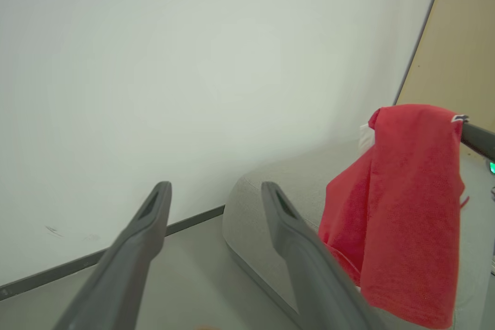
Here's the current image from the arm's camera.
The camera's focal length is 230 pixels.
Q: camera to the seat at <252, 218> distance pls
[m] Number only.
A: 0.621
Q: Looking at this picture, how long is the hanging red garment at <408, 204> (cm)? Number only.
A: 24.6
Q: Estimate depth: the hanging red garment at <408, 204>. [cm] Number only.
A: 24.6
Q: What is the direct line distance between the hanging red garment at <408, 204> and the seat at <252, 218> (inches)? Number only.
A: 15.9
